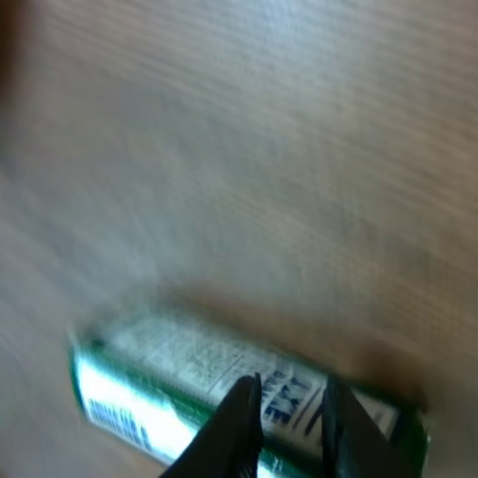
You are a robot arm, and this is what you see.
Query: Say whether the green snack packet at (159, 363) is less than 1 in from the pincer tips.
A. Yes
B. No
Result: B
